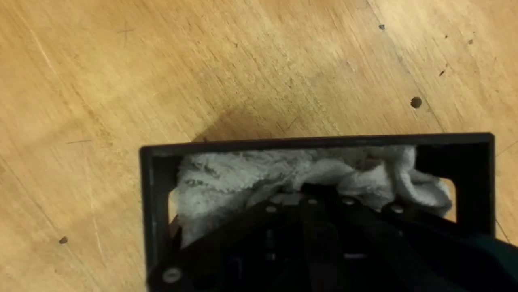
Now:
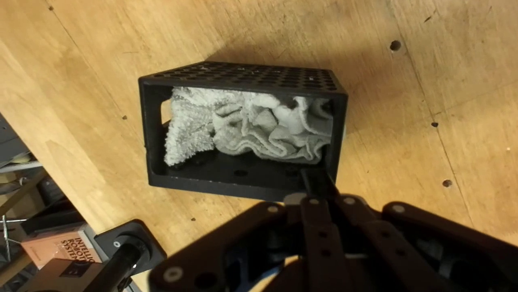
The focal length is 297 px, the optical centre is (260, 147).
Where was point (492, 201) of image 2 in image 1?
out of view
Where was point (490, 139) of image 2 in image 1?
out of view
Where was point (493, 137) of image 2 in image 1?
out of view
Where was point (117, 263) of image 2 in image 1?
out of view
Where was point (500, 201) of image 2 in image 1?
out of view
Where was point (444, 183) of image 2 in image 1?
hidden
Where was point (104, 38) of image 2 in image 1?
[37, 126]
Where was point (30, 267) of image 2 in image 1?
out of view
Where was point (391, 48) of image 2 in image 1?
[413, 105]
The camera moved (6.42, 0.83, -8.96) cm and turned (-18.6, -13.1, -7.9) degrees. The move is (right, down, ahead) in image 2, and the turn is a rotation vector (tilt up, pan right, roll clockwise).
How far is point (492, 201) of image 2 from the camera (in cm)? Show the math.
Same point in image 1: out of view, so can't triangulate
Depth ≈ 32.3 cm
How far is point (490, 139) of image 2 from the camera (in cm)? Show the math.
Same point in image 1: out of view, so can't triangulate
Depth ≈ 30.1 cm
